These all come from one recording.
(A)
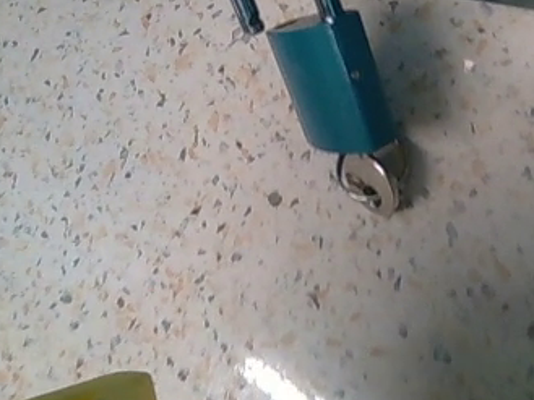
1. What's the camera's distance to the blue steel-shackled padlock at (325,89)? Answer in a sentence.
The blue steel-shackled padlock at (325,89) has a depth from the camera of 10.9 cm.
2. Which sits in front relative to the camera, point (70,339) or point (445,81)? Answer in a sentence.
Of point (70,339) and point (445,81), the lower depth value goes to point (445,81).
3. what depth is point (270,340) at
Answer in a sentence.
The depth of point (270,340) is 14.0 cm.
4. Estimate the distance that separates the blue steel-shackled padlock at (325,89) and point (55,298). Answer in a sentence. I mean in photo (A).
Point (55,298) lies at a distance from the blue steel-shackled padlock at (325,89) of about 10.9 cm.
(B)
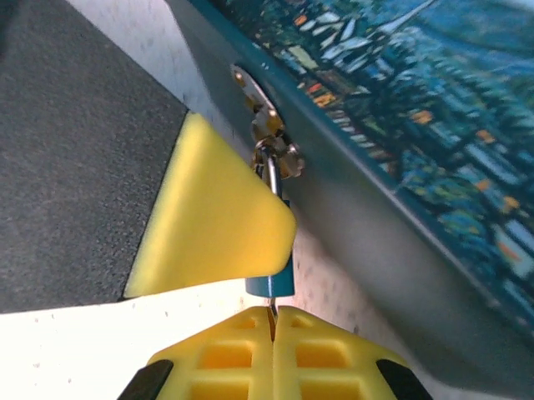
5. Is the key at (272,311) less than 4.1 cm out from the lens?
No.
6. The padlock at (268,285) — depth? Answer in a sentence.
The distance between the camera and the padlock at (268,285) comes out to 8.7 cm.
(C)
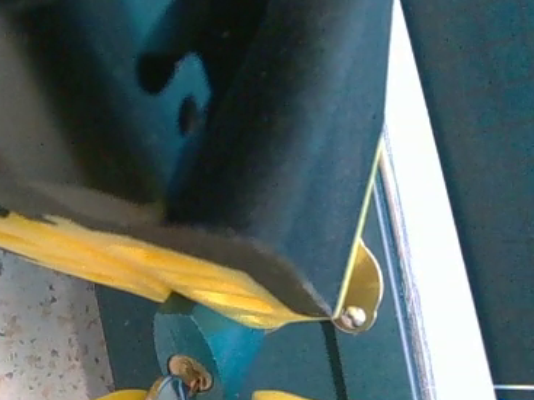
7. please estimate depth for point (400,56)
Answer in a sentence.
Point (400,56) appears at a camera distance of 53.0 cm.
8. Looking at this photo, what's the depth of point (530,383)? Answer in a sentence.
The depth of point (530,383) is 62.2 cm.
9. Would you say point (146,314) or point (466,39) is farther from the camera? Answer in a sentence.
Of point (146,314) and point (466,39), the more distant from the viewpoint is point (466,39).
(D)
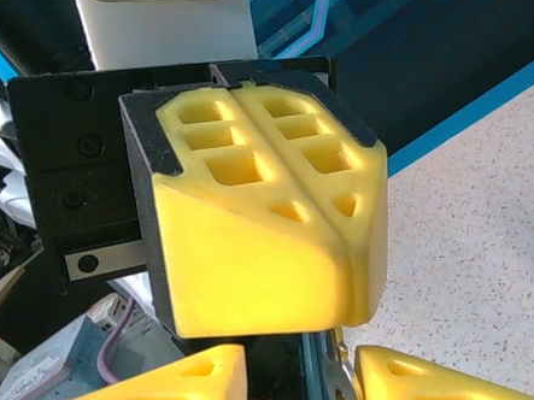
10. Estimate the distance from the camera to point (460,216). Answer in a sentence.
From the lens, point (460,216) is about 49.5 cm away.
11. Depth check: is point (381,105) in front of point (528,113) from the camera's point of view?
No.
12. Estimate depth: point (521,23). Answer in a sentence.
In this image, the depth of point (521,23) is roughly 64.1 cm.
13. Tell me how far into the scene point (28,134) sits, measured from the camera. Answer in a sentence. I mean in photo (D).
The estimated depth of point (28,134) from the camera is 12.4 cm.
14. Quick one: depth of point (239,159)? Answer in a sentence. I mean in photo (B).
Relative to the camera, point (239,159) sits at a depth of 6.4 cm.
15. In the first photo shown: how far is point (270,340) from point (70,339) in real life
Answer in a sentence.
Taking depth into account, point (70,339) and point (270,340) are 6.4 cm apart.
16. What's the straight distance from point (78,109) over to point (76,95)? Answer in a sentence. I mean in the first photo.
The 3D distance between point (78,109) and point (76,95) comes to 0.5 cm.
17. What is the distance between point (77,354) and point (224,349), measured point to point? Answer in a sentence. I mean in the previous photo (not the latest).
The segment joining point (77,354) and point (224,349) has a length of 10.4 cm.
